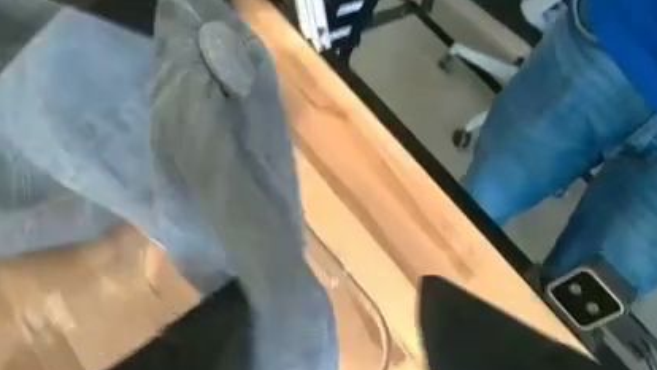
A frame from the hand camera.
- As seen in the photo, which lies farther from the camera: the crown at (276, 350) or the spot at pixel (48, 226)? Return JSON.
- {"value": "spot at pixel (48, 226)"}
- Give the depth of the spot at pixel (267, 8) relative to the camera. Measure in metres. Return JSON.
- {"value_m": 0.517}
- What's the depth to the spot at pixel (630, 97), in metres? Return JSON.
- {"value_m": 0.696}
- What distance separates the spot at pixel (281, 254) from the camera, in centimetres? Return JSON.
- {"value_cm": 10.5}
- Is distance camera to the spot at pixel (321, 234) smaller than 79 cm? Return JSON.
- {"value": true}
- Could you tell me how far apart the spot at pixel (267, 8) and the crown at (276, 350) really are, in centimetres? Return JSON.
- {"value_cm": 46.9}
